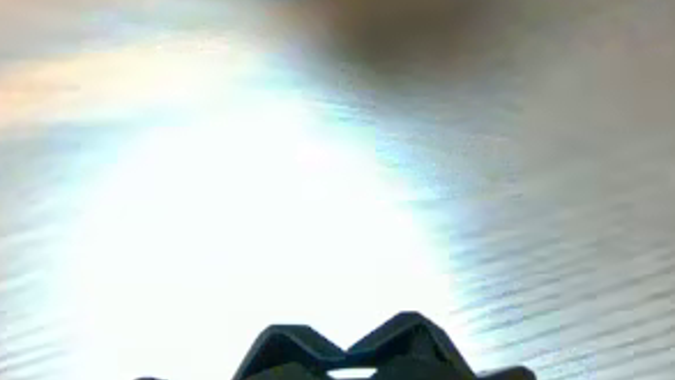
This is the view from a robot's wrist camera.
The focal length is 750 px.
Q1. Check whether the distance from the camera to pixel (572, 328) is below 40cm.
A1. yes

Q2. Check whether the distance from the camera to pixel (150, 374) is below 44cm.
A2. yes

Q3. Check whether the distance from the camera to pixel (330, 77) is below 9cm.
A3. no

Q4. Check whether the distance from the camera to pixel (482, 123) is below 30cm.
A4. yes

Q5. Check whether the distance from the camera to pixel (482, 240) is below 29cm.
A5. yes

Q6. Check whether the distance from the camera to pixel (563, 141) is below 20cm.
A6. yes

